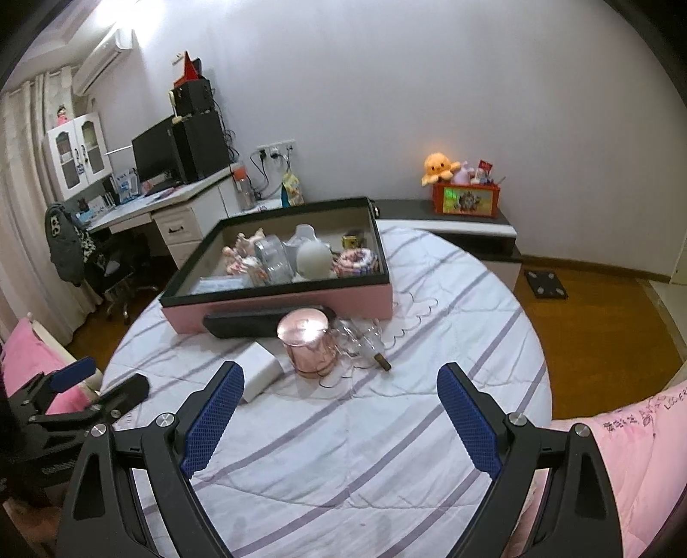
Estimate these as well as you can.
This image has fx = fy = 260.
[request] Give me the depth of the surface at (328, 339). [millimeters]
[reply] The camera sees the surface at (328, 339) at a depth of 232 mm.
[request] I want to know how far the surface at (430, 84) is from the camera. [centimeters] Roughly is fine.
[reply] The range from the camera to the surface at (430, 84) is 93 cm.
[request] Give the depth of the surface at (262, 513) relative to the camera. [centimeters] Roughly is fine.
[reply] The surface at (262, 513) appears at a camera distance of 14 cm.
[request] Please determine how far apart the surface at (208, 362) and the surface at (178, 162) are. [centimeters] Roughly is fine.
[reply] The segment joining the surface at (208, 362) and the surface at (178, 162) has a length of 133 cm.
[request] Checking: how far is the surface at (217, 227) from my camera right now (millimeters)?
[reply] The distance from the camera to the surface at (217, 227) is 439 mm.
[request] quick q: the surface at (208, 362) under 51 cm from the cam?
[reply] Yes.
